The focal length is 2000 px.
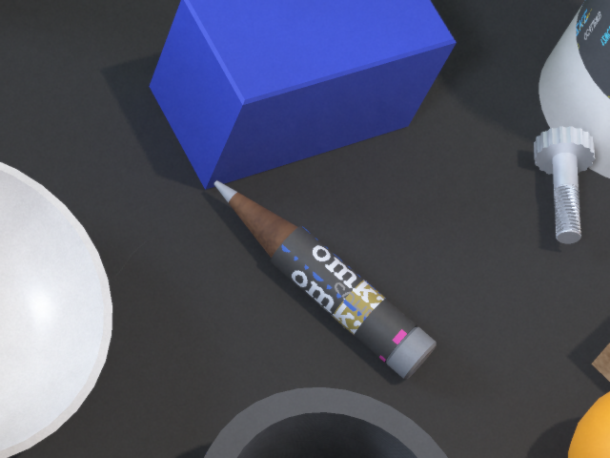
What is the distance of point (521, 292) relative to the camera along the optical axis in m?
0.770

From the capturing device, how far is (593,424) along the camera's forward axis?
0.699 metres

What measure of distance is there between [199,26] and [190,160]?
61 millimetres

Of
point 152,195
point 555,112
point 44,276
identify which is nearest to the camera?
point 44,276

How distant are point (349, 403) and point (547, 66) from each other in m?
0.215

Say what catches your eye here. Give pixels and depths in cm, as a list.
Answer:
- marker (335, 286): 72.8 cm

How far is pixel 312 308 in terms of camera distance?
74.0 cm

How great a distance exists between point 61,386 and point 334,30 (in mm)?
167

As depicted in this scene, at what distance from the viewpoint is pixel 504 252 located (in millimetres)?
777

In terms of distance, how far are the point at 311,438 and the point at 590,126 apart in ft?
0.640

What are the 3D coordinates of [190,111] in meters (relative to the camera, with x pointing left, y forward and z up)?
(0.043, 0.744, 0.044)

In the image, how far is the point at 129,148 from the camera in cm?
75.4

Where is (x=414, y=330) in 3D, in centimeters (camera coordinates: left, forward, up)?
(-4.0, 72.6, -3.7)

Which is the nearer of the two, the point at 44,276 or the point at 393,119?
the point at 44,276

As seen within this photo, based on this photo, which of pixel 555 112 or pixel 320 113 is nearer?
pixel 320 113

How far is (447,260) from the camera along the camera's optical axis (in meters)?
0.768

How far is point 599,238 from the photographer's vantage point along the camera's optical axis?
2.604 feet

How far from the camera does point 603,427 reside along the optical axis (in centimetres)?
69.4
